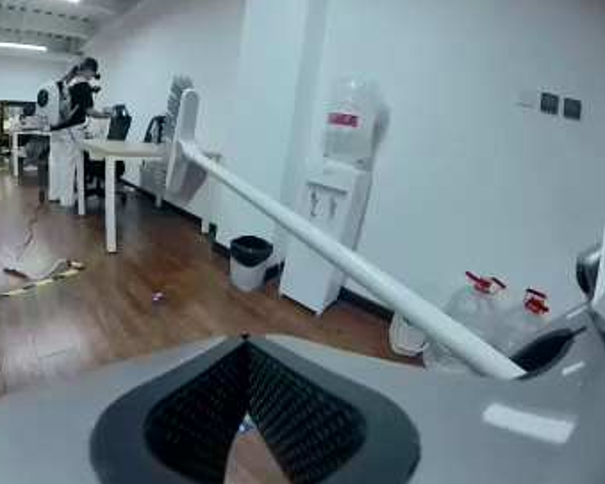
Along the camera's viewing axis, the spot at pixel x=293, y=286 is 5 ft out.
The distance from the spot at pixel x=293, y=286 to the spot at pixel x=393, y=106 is 4 ft.
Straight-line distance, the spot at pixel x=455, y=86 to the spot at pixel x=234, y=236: 5 ft.
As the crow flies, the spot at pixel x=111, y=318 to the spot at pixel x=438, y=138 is 6 ft.
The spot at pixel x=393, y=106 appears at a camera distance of 5 ft.
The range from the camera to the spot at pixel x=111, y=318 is 4 ft.
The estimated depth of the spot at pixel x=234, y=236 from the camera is 6 ft.
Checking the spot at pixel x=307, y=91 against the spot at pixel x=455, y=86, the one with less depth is the spot at pixel x=455, y=86.
